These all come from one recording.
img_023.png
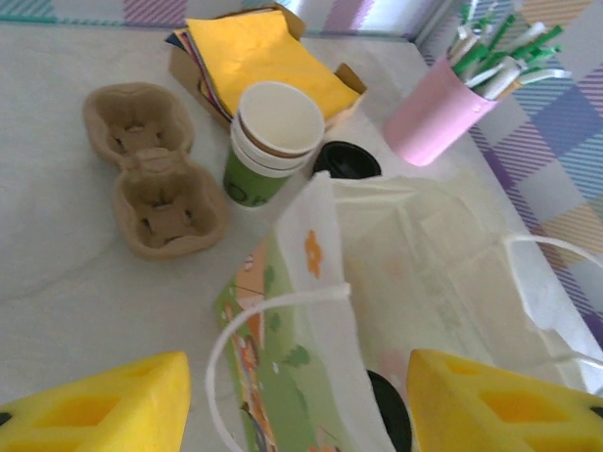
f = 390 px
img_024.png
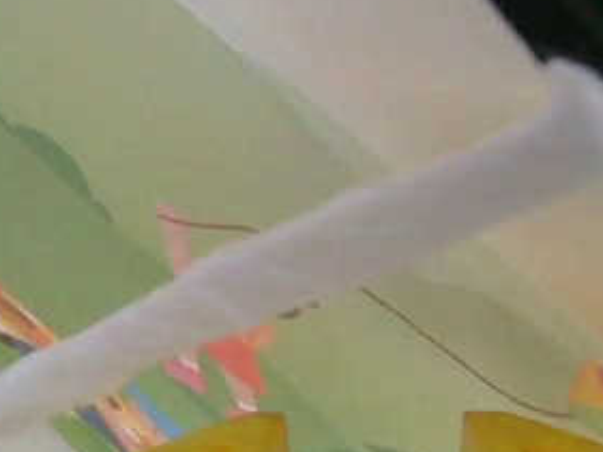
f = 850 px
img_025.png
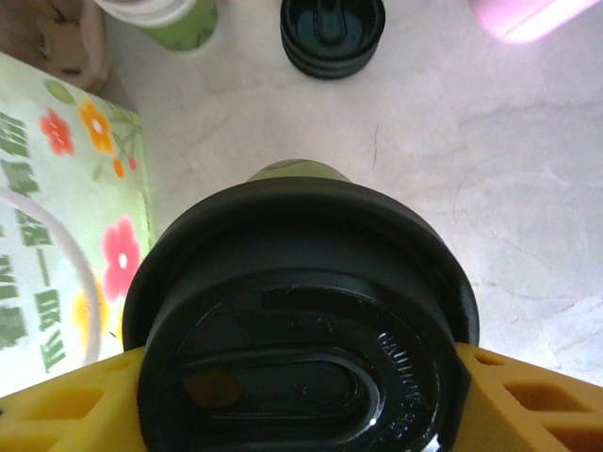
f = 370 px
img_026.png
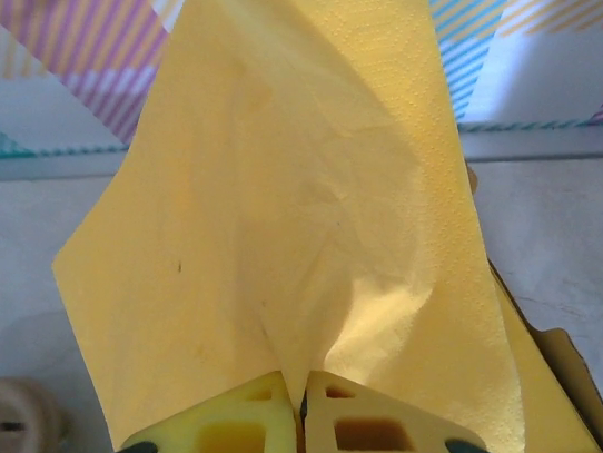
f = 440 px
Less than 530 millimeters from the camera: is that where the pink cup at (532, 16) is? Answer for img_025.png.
Yes
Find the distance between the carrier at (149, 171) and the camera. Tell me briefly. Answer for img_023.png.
I'd estimate 394 millimeters.
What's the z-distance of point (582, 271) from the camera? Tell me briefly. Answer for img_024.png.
74 millimeters or so.
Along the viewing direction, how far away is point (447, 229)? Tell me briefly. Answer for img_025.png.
Estimated at 380 millimeters.
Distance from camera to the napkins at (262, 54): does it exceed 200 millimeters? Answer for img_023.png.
Yes
